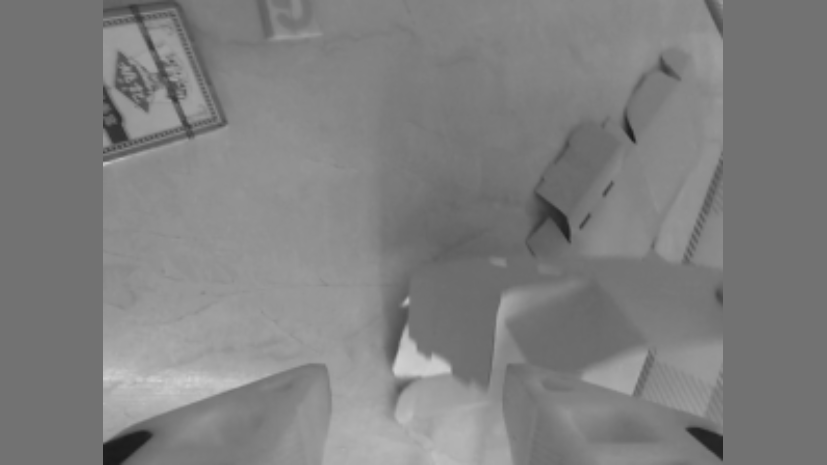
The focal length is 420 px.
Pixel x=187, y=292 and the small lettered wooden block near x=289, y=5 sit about 16.6 centimetres from each other.
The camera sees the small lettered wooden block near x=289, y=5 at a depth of 21.9 centimetres.
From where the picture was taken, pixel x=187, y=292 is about 23.5 centimetres away.
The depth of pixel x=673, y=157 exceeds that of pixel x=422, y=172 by 20.9 centimetres.
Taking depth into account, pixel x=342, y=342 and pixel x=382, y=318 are 3.5 centimetres apart.
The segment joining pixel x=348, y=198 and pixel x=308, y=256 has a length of 4.6 centimetres.
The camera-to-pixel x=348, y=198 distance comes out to 28.1 centimetres.
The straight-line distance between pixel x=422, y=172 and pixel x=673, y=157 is 38.6 centimetres.
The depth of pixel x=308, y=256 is 27.4 centimetres.
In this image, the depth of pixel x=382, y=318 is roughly 32.1 centimetres.
